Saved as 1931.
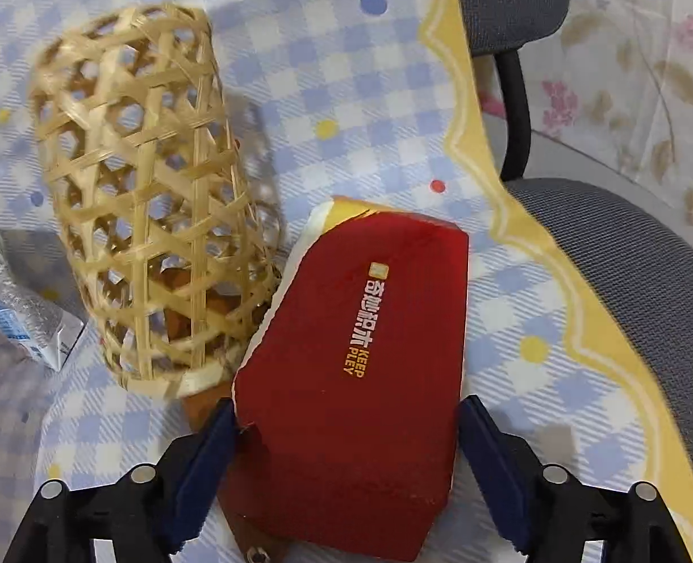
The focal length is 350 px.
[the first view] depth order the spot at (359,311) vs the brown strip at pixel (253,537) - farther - the spot at (359,311)
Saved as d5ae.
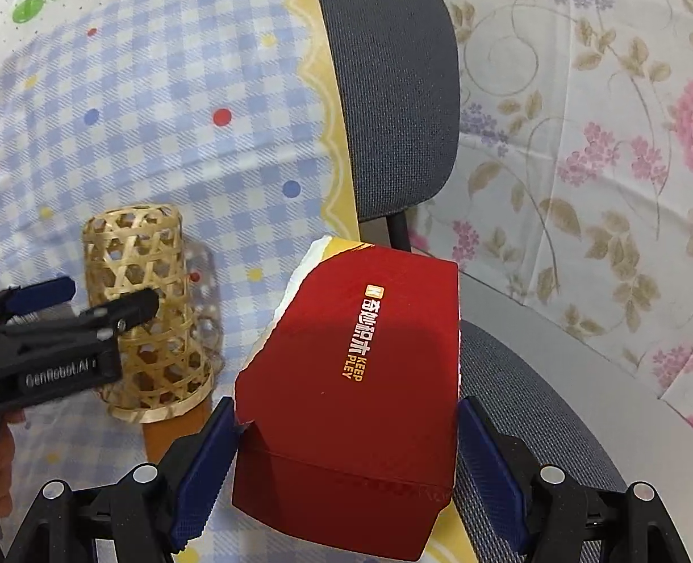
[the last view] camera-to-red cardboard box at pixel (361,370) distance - 12.6 centimeters
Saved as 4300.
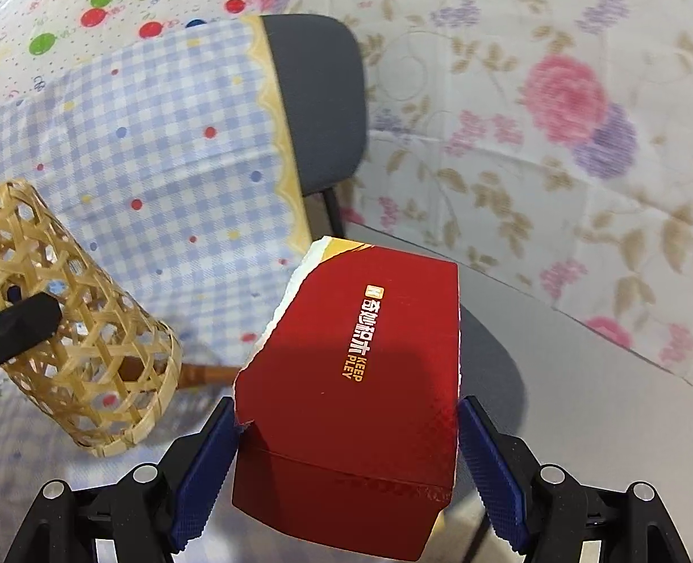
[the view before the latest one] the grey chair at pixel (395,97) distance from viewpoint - 26.9 centimeters
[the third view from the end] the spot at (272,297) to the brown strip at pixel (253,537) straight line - 9.5 centimeters
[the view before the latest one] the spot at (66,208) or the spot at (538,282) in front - the spot at (66,208)
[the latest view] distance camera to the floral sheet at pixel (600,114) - 28.5 centimeters
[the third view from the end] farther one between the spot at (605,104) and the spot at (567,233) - the spot at (605,104)
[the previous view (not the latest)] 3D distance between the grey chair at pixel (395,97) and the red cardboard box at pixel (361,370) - 24.1 centimeters
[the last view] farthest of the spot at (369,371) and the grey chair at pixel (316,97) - the grey chair at pixel (316,97)
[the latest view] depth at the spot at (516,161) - 39.7 centimeters
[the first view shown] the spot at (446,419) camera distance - 10.7 centimeters
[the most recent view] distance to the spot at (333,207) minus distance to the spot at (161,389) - 33.7 centimeters
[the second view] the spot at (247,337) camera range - 30.2 centimeters
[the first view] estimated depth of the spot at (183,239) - 10.4 centimeters
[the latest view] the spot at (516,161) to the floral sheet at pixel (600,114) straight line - 13.5 centimeters
